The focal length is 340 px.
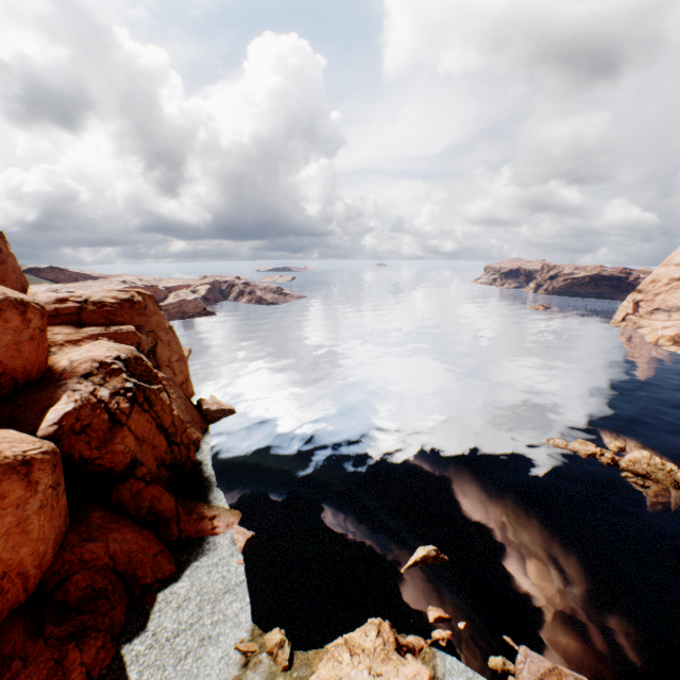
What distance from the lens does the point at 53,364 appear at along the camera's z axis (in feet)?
110

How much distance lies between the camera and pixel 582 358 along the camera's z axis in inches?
3132

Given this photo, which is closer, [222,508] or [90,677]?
[90,677]

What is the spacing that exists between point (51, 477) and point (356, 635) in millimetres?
22713

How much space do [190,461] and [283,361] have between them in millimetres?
39624

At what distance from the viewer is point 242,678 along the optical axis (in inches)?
832

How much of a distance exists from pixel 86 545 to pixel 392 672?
21.6 m

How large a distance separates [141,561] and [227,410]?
29128 millimetres

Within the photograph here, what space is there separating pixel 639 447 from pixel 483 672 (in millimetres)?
39104

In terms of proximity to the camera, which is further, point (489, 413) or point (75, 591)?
point (489, 413)

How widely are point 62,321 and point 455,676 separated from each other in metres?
53.9

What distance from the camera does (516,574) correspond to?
28.2 metres

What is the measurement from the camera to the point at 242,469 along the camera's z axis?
41.5m

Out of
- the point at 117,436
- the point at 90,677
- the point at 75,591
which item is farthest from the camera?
the point at 117,436

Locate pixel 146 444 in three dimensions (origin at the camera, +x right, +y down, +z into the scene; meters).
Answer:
(-18.80, 10.15, 32.97)

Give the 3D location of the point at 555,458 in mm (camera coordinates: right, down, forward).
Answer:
(27290, 15026, 43125)

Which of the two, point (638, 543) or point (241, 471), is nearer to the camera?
point (638, 543)

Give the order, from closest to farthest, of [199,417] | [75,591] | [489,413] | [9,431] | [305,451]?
[75,591] < [9,431] < [305,451] < [199,417] < [489,413]

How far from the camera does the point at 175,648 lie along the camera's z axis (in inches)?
870

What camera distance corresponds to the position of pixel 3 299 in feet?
94.5

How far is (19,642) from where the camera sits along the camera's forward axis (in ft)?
63.4

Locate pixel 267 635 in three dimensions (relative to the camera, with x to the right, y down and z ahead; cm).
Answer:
(-503, 2045, 2350)

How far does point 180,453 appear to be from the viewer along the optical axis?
38.7 meters
